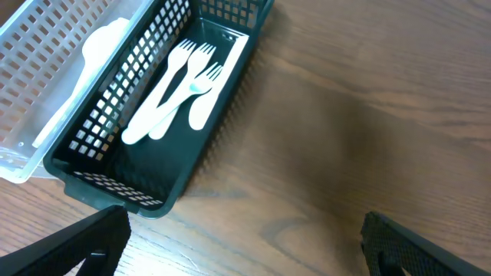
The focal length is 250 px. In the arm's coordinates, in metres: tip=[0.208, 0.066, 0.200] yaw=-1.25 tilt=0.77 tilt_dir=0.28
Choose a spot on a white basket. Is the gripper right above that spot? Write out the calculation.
White basket: pixel (44, 33)
Spot straight below the gripper: (236, 225)
Error right in the picture ≈ -0.239 m
Error up in the picture ≈ 0.220 m
Picture right, in the arm's axes = (cos(yaw), sin(yaw)) = (cos(-1.25), sin(-1.25)) = (0.315, -0.949)
Picture up, in the arm's axes = (-sin(yaw), cos(yaw)) = (0.949, 0.315)
Move = error right · picture right + error up · picture up = -0.239 · (0.315, -0.949) + 0.220 · (0.949, 0.315) = (0.133, 0.296) m
Target = tip + move = (0.208, 0.066) + (0.133, 0.296) = (0.341, 0.362) m
Distance to move = √(0.133² + 0.296²) = 0.325 m
Lined up (within 0.02 m)? 0.325 ≥ 0.02, so no
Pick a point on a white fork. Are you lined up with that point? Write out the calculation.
White fork: pixel (179, 54)
Spot straight below the gripper: (236, 225)
Error right in the picture ≈ -0.084 m
Error up in the picture ≈ 0.226 m
Picture right, in the arm's axes = (cos(yaw), sin(yaw)) = (cos(-1.25), sin(-1.25)) = (0.315, -0.949)
Picture up, in the arm's axes = (-sin(yaw), cos(yaw)) = (0.949, 0.315)
Move = error right · picture right + error up · picture up = -0.084 · (0.315, -0.949) + 0.226 · (0.949, 0.315) = (0.188, 0.151) m
Target = tip + move = (0.208, 0.066) + (0.188, 0.151) = (0.396, 0.217) m
Distance to move = √(0.188² + 0.151²) = 0.241 m
Lined up (within 0.02 m)? 0.241 ≥ 0.02, so no
